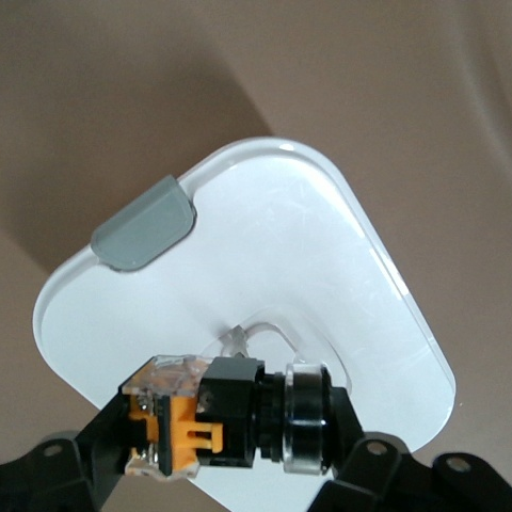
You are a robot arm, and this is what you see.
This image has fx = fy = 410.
The width of the grey latch at pixel (143, 222) is 3.6 cm.
The physical length of the grey latch at pixel (143, 222) comes to roughly 6.6 cm.
Taking depth into account, the orange switch at pixel (218, 417) and the grey latch at pixel (143, 222) are 14.8 cm apart.
When the grey latch at pixel (143, 222) and the orange switch at pixel (218, 417) are compared by distance to the camera, the closer is the orange switch.
